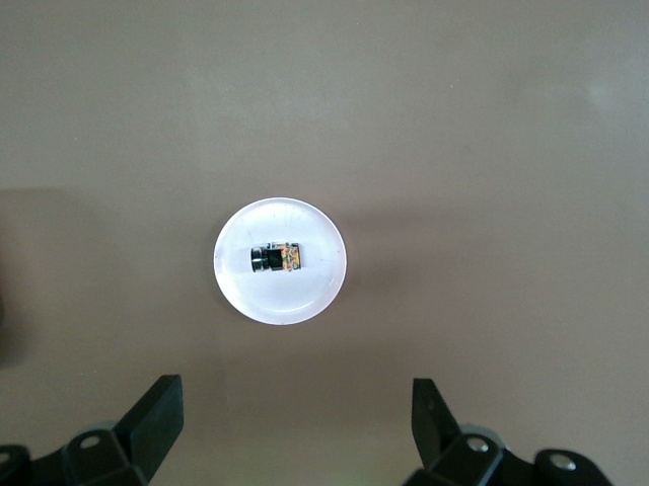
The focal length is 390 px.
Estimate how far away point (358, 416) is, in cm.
63.5
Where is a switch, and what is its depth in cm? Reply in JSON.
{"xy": [277, 259], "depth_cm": 53.8}
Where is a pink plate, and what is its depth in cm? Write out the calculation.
Pixel: (296, 301)
Edge pixels: (213, 261), (347, 261)
Apparent size = 347 - 213 = 134 px
Actual size ≈ 18.8 cm
Distance = focal length × actual size / apparent size = 390 × 18.8 / 134 = 54.7 cm
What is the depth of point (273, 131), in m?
0.53
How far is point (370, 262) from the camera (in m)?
0.58
